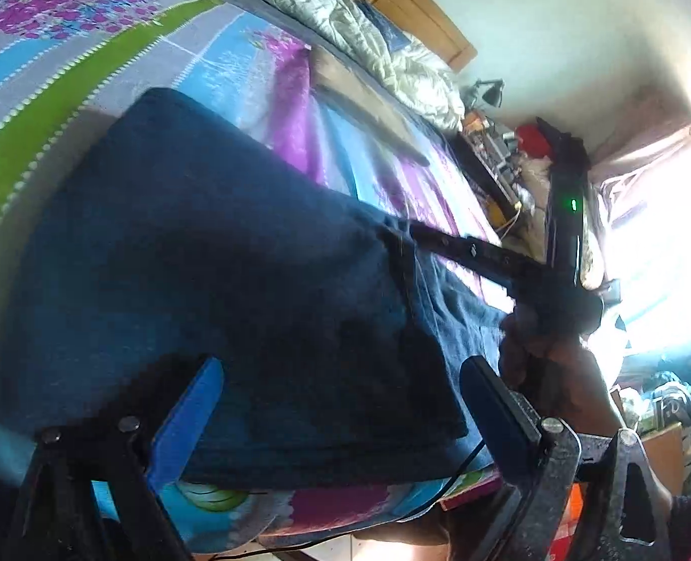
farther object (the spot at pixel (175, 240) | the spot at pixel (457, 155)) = the spot at pixel (457, 155)
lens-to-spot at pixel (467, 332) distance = 35.0 cm
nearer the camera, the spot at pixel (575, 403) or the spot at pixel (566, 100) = the spot at pixel (575, 403)
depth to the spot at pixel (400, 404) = 20.0 cm
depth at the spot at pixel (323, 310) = 19.0 cm
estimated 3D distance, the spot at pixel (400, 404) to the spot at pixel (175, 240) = 17.2 cm
